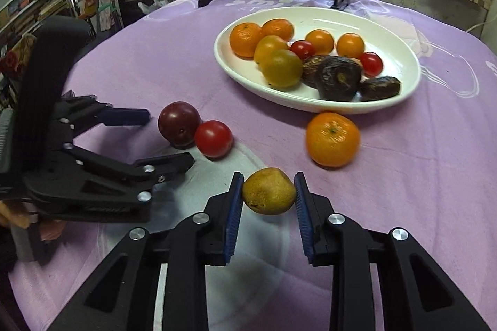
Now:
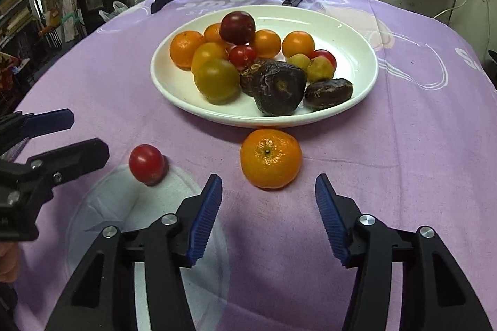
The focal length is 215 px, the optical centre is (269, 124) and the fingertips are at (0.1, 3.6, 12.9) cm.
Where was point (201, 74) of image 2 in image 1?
[267, 62]
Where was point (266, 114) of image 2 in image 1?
[326, 102]
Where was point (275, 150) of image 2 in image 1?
[340, 130]
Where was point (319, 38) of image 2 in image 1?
[367, 42]
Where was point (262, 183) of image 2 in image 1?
[325, 161]
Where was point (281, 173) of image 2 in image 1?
[344, 152]
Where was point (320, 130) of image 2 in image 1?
[372, 120]
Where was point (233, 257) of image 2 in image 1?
[293, 231]
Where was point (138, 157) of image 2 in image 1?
[206, 131]
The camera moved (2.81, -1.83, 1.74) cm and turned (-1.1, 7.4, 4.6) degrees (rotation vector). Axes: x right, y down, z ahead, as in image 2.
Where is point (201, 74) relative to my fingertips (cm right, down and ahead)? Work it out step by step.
In image 1: (267, 62)
Lens distortion: too large to triangulate
Estimated depth ≈ 18.0 cm
Right of the camera ≈ -6.0 cm
Down from the camera ≈ -4.4 cm
Offset = (right, down, depth) - fingertips = (-6.0, -4.4, 18.0) - (0.1, 3.6, 12.9) = (-6.1, -8.0, 5.1) cm
Between the fingers? no
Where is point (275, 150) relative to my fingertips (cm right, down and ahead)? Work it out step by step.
In image 1: (340, 130)
Lens distortion: too large to triangulate
Estimated depth ≈ 13.9 cm
Right of the camera = (x - centre x) * depth / focal length = (275 - 269) * 13.9 / 215 = 0.4 cm
Down from the camera = (y - centre y) * depth / focal length = (150 - 124) * 13.9 / 215 = 1.7 cm
Offset = (right, down, depth) - fingertips = (0.4, 1.7, 13.9) - (0.1, 3.6, 12.9) = (0.3, -1.9, 1.0) cm
Between the fingers? maybe
